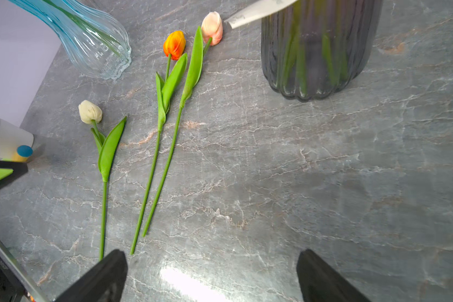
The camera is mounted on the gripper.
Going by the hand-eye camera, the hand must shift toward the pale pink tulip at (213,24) up.
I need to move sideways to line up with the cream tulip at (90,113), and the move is 9 inches left.
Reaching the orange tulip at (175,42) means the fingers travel 2 inches left, 4 inches up and 11 inches forward.
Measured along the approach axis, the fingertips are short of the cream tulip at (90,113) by 10 inches.
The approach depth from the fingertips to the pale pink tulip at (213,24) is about 10 inches.
